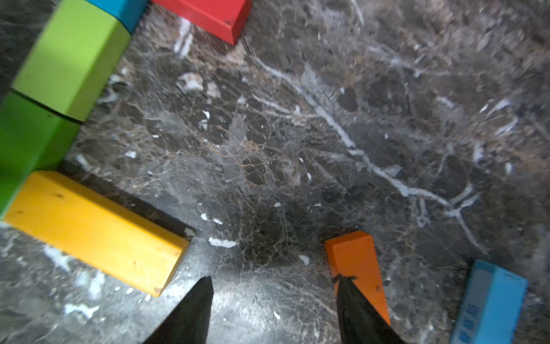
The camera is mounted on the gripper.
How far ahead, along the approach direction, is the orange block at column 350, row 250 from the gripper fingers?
3.0cm
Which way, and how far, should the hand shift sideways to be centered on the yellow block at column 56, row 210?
Left by 12.0cm
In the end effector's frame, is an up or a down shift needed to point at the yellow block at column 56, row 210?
Up
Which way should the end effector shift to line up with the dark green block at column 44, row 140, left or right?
Left
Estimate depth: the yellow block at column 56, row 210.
10.6cm
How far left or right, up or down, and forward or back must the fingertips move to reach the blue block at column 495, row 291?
Right by 15.8cm, then down by 4.1cm, then forward by 2.7cm
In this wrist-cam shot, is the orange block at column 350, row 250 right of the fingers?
Yes
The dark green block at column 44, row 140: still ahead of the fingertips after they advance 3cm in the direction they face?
Yes
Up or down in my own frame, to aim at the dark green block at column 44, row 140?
Up
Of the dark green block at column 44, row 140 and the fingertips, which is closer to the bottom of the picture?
The fingertips
